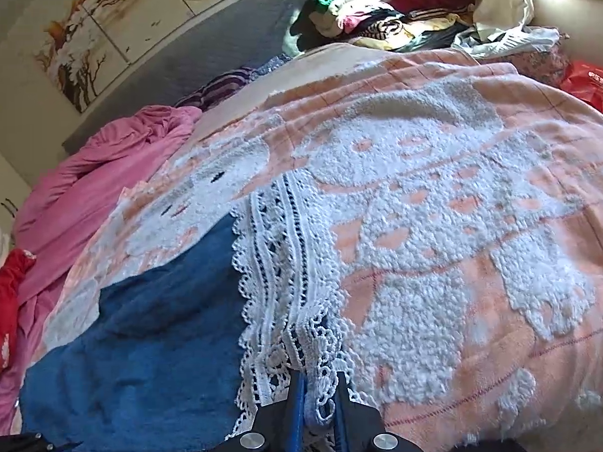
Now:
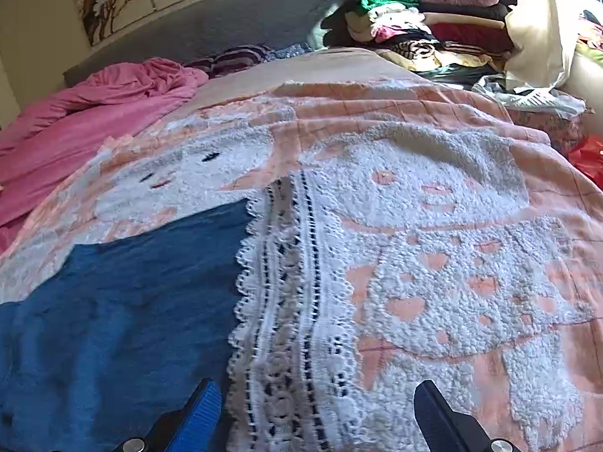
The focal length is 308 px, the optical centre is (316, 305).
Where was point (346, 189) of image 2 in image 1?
[332, 163]
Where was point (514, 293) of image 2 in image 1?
[496, 203]
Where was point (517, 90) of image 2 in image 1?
[491, 38]
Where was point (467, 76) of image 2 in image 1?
[442, 40]
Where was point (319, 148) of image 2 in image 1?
[308, 141]
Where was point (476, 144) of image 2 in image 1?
[441, 92]
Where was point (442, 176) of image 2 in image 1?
[416, 129]
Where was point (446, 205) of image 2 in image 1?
[423, 151]
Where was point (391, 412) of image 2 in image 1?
[390, 325]
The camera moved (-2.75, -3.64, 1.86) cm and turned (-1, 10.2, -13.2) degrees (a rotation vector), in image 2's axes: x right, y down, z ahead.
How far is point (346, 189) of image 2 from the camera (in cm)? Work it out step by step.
Same point in image 1: (332, 163)
Lens distortion: too large to triangulate
Depth ≈ 24.6 cm
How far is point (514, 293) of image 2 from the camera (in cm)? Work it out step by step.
Same point in image 1: (496, 203)
Lens distortion: too large to triangulate
Depth ≈ 16.2 cm
